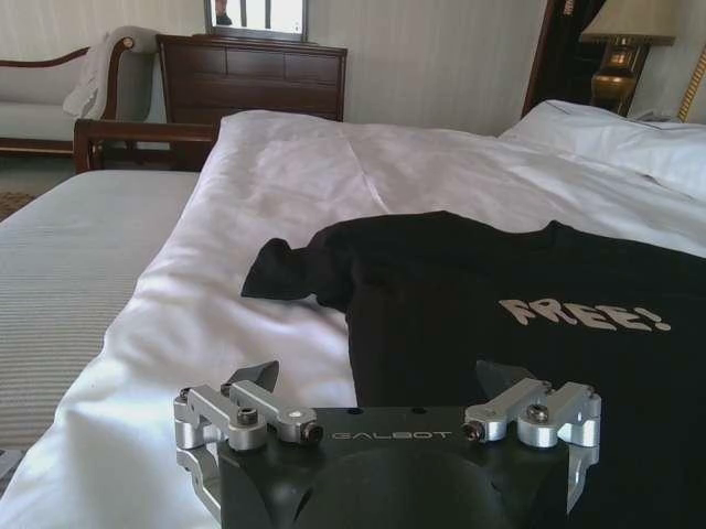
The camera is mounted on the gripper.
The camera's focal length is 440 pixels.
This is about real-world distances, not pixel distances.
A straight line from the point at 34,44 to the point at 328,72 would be 197 cm long.
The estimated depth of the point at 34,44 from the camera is 287 cm.
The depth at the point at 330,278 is 41 cm.
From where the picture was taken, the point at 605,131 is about 123 cm away.
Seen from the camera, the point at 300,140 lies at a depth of 111 cm.
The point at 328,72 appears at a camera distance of 282 cm.
